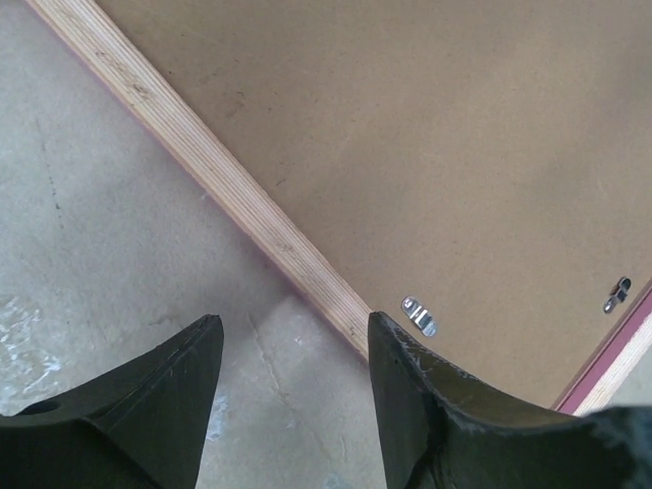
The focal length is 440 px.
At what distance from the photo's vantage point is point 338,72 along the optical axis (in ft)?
0.576

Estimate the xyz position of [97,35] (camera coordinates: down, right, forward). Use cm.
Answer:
(-7.2, -7.8, 14.8)

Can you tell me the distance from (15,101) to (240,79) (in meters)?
0.076

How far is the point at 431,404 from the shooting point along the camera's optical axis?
0.251ft

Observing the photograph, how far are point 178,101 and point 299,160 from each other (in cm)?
4.9

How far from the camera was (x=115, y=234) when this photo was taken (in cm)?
15.7

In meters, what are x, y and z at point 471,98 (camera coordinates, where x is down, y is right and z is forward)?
(-0.067, 0.066, 0.201)

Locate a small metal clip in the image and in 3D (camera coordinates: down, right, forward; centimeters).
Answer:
(420, 317), at (3.3, 4.3, 19.9)

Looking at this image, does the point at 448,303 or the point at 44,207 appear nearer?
the point at 44,207

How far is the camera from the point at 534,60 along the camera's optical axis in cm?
21.5

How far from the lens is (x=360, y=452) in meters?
0.204

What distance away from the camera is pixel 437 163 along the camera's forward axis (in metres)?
0.195

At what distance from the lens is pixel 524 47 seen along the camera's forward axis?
212 mm

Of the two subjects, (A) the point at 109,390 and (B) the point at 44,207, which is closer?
(A) the point at 109,390

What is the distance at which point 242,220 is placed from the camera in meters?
0.170

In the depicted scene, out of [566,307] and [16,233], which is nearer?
[16,233]

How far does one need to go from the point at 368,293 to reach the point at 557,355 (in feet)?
0.392

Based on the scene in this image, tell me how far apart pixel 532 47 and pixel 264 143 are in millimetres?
144
